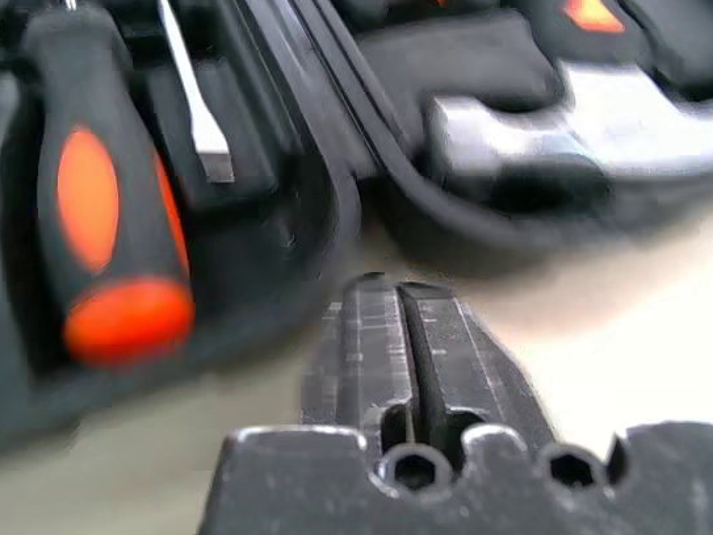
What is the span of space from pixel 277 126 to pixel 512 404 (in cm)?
8.9

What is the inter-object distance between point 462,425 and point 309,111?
0.273 feet

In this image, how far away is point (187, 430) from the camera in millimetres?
106

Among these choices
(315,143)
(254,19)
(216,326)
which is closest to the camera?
(216,326)

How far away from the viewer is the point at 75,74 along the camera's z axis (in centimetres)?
11.6

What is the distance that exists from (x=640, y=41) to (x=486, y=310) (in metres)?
0.096

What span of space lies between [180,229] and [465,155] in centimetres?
6.5

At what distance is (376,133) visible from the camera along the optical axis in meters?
0.119

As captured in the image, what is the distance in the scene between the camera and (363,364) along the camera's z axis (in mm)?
70

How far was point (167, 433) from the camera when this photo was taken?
10.6cm

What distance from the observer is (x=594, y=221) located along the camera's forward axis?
0.127m

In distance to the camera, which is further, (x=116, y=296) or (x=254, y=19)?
(x=254, y=19)

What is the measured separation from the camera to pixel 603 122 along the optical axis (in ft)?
0.430

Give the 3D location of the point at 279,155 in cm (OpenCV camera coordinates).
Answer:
(-1.8, -2.6, 12.3)

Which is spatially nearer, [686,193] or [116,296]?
[116,296]

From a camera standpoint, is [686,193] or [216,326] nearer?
[216,326]

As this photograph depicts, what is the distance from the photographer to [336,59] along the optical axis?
13.0cm

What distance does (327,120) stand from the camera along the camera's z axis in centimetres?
11.9

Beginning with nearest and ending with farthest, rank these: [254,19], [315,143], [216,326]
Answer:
1. [216,326]
2. [315,143]
3. [254,19]

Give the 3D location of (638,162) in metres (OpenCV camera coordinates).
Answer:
(0.069, -0.026, 0.126)

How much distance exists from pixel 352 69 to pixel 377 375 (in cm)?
8.8

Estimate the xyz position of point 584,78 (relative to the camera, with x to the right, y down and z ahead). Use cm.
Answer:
(6.2, -5.1, 14.0)

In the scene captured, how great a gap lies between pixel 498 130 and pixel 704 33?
89 mm
